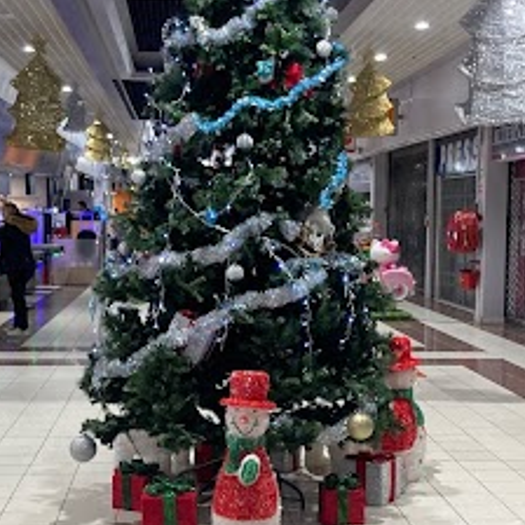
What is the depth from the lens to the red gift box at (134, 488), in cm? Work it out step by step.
Edges: (134, 460), (134, 513)
Actual size across the view ≈ 25.4 cm
Apparent size = 513 - 460 = 53 px
Focal length ≈ 1070 px
Distance = focal length × actual size / apparent size = 1070 × 25.4 / 53 = 512.8 cm
